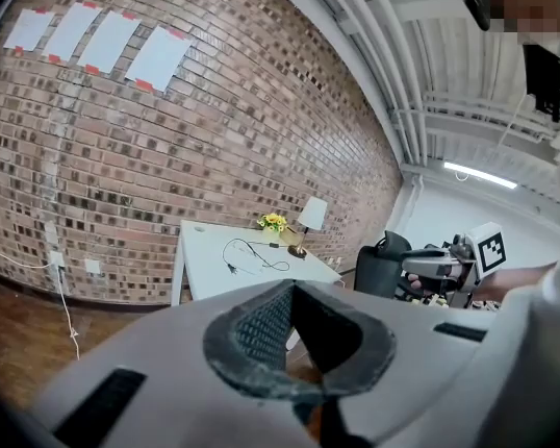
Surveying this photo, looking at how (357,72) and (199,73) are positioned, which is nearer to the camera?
(199,73)

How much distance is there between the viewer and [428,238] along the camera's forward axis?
2.572 m

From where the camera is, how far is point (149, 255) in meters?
0.776

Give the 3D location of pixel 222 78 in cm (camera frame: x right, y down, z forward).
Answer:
(-31.4, -73.4, 58.5)

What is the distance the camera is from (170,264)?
0.876 meters

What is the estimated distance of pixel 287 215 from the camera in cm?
128.5

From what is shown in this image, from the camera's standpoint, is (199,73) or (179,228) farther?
(179,228)

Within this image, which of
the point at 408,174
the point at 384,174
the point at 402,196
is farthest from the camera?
the point at 402,196

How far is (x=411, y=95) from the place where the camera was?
1120 millimetres

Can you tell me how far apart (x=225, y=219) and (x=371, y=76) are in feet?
6.847

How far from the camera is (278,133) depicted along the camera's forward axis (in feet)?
3.013

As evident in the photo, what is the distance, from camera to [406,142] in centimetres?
182.4

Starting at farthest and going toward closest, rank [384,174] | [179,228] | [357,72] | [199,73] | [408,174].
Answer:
1. [408,174]
2. [384,174]
3. [357,72]
4. [179,228]
5. [199,73]

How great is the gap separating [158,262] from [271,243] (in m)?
0.702

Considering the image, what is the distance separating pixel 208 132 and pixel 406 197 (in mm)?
4173

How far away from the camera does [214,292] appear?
47.4 centimetres

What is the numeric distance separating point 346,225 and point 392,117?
71.23 inches

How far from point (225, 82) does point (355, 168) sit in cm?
153.8

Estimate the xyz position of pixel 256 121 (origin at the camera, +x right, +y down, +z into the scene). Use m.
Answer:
(-0.146, -0.600, 0.804)

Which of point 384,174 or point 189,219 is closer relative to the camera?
point 189,219

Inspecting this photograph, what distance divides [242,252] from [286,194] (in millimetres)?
635

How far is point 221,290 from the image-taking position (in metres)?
0.494

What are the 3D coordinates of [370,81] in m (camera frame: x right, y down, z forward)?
(0.982, -1.546, 1.146)
